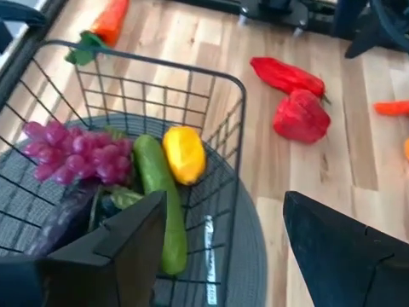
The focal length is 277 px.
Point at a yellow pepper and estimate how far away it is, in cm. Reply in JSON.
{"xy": [185, 154], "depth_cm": 32.3}
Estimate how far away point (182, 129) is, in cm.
34.2
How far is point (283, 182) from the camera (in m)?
0.375
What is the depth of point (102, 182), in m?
0.302
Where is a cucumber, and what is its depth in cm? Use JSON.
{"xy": [175, 230], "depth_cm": 29.3}
